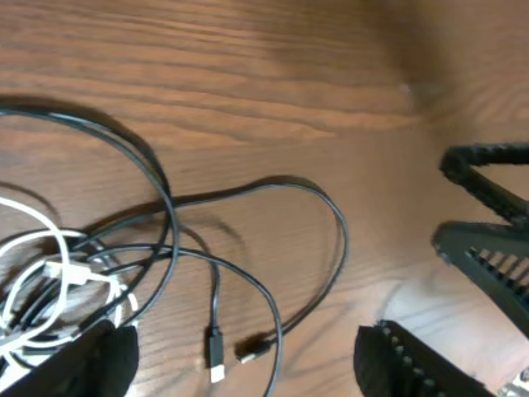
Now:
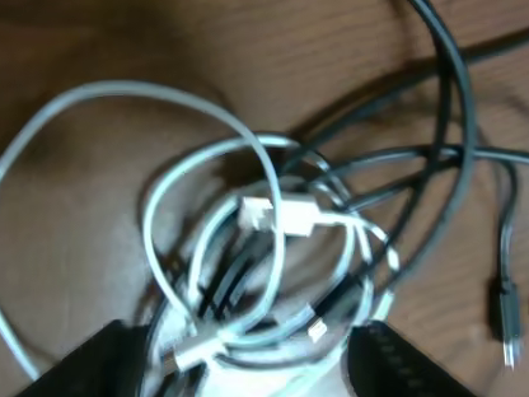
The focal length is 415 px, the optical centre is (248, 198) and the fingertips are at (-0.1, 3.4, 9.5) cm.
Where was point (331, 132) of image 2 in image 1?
[108, 231]
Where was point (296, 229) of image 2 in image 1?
[76, 281]
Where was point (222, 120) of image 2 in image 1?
[39, 219]
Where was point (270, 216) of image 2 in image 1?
[60, 272]
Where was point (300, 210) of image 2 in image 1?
[79, 271]
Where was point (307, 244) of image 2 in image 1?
[87, 293]
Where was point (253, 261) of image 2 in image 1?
[51, 298]
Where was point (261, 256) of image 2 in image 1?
[55, 295]
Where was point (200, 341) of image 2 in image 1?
[8, 342]
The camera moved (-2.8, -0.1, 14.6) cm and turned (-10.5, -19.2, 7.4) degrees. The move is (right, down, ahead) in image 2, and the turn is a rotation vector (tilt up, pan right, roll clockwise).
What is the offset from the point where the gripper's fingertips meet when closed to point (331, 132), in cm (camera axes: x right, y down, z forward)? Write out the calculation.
Same point in image 1: (108, 231)
Lens distortion: small
With the camera's turn undone = (108, 231) rotated by (10.5, 19.2, -7.4) degrees = (252, 163)
Disparity in x = 252 - 331 = -79 px
Pixels from centre = 252 - 248 = 4 px
Depth = (focal length * move right - pixels from centre * move ahead) / disparity = (415 * (-2.8) - 4 * 14.6) / (-79) = (-1162 - 58.4) / (-79) = -1220.4 / (-79) = 15.4 cm
Right of the camera = (x - centre x) * depth / focal length = (331 - 248) * 15.4 / 415 = 3.1 cm
Down from the camera = (y - centre y) * depth / focal length = (132 - 198) * 15.4 / 415 = -2.4 cm
Offset = (right, down, depth) - fingertips = (3.1, -2.4, 15.4) - (-0.1, 3.4, 9.5) = (3.2, -5.8, 5.9) cm
Between the fingers? no
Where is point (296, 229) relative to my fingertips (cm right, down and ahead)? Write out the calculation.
Same point in image 1: (76, 281)
Lens distortion: small
With the camera's turn undone = (76, 281) rotated by (10.5, 19.2, -7.4) degrees = (232, 211)
Disparity in x = 232 - 296 = -64 px
Pixels from centre = 232 - 248 = -16 px
Depth = (focal length * move right - pixels from centre * move ahead) / disparity = (415 * (-2.8) - (-16) * 14.6) / (-64) = (-1162 - (-233.6)) / (-64) = -928.4 / (-64) = 14.5 cm
Right of the camera = (x - centre x) * depth / focal length = (296 - 248) * 14.5 / 415 = 1.7 cm
Down from the camera = (y - centre y) * depth / focal length = (229 - 198) * 14.5 / 415 = 1.1 cm
Offset = (right, down, depth) - fingertips = (1.7, 1.1, 14.5) - (-0.1, 3.4, 9.5) = (1.8, -2.3, 5.0) cm
Between the fingers? no
